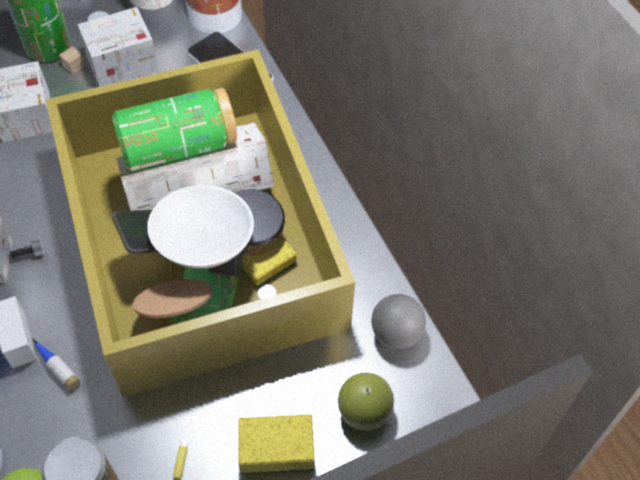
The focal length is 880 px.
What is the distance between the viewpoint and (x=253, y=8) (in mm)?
2701

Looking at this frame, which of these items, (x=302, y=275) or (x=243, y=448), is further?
(x=302, y=275)

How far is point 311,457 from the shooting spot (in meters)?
1.012

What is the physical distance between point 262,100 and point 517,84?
0.361m

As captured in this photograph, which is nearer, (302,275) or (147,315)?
(147,315)

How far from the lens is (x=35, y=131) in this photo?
1.304m

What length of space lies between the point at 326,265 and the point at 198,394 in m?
0.227

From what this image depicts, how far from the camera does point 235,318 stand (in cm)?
101.9

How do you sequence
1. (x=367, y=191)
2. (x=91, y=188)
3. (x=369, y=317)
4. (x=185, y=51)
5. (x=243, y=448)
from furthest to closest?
(x=367, y=191) > (x=185, y=51) > (x=91, y=188) > (x=369, y=317) > (x=243, y=448)

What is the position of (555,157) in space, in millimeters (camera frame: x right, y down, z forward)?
(325, -114, 1219)

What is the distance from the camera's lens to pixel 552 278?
1.356 metres

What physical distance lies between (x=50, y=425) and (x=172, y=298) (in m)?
0.211

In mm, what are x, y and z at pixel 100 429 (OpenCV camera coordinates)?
(-265, 229, 1067)

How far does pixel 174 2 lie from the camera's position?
1.422 metres

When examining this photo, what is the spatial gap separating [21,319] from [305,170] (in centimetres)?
40.2

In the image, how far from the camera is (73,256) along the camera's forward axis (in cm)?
119.9

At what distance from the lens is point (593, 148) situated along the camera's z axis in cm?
112.6
